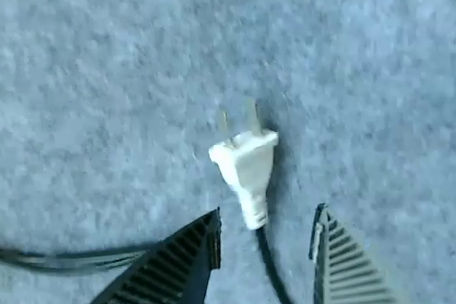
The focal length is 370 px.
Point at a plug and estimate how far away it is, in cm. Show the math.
Pixel: (244, 155)
Opposite edges: (223, 179), (273, 152)
Span in pixels = √((273 - 223)² + (179 - 152)²) = 57 px
Physical span ≈ 2.2 cm
Depth = focal length × physical span / span in pixels = 370 × 2.2 / 57 = 14.3 cm
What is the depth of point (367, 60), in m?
0.13
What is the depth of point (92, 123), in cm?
14.5
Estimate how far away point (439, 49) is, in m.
0.13
